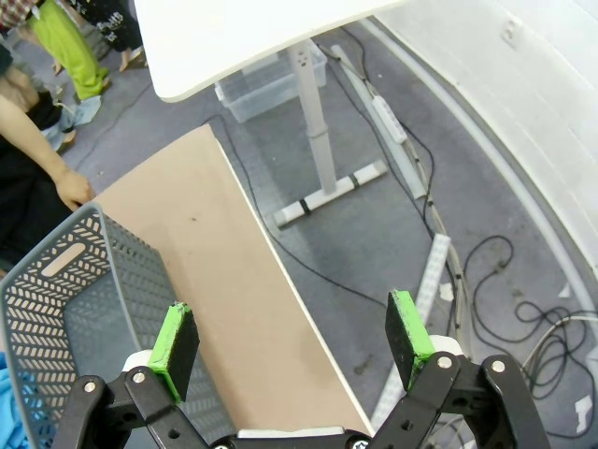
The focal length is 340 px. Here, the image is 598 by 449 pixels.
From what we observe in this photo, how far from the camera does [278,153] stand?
1.570m

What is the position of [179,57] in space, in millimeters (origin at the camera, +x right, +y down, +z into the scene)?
(-260, -365, 621)

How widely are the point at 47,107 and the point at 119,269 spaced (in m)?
2.151

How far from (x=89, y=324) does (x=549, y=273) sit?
1557 millimetres

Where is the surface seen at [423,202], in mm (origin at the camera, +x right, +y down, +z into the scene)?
(512, -118, 1372)

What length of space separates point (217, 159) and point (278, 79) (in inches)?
51.55

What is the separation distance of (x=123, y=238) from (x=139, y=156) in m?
1.575

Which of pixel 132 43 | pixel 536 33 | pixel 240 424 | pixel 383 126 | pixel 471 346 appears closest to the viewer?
pixel 240 424

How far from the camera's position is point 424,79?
163.9 centimetres

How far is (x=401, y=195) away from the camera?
1411mm

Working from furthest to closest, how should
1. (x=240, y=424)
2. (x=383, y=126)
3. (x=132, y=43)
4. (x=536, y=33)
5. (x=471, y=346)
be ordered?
(x=132, y=43) > (x=383, y=126) > (x=471, y=346) > (x=536, y=33) > (x=240, y=424)

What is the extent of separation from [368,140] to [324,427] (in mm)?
1390

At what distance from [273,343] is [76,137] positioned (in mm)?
2255

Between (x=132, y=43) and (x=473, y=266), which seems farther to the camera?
(x=132, y=43)

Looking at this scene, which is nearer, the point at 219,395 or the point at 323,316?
the point at 219,395

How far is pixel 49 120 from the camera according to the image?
166.2cm

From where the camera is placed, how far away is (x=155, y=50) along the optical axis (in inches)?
25.85

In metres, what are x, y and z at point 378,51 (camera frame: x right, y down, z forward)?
(0.449, -1.052, 1.780)

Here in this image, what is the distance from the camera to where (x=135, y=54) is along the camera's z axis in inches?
80.33

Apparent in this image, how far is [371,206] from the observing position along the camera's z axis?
4.613ft

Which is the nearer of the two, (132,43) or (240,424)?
(240,424)

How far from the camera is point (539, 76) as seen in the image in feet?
3.058

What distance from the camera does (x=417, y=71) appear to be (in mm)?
1671
